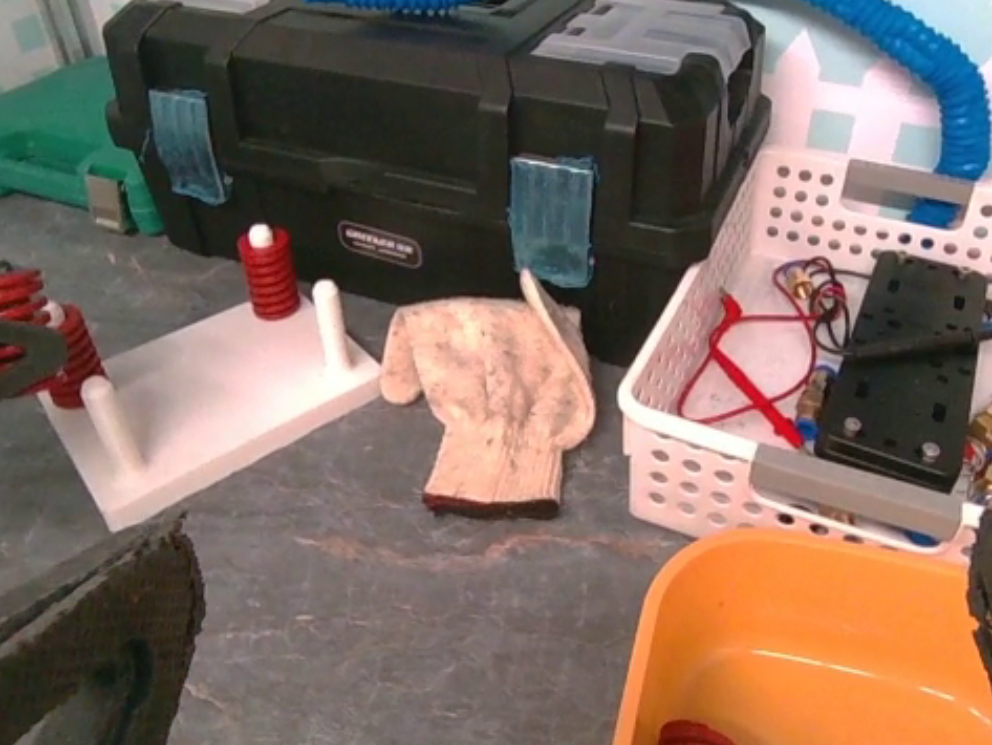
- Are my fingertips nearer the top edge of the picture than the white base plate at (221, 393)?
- No.
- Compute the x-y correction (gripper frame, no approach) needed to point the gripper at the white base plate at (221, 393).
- The alignment correction needed for the white base plate at (221, 393) in the gripper's own frame is 19.2 cm to the left and 19.1 cm down.
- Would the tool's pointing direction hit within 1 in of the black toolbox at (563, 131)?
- no
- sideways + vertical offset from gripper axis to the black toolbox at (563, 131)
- The alignment correction needed for the black toolbox at (563, 131) in the tool frame is 0.3 cm to the left and 4.7 cm down.
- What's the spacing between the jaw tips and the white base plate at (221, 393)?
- approx 40.5 cm
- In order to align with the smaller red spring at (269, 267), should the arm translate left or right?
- My answer: left.
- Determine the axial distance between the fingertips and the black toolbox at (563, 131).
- 32.7 cm ahead.
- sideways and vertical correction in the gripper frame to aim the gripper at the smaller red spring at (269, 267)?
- It's 17.8 cm to the left and 14.2 cm down.
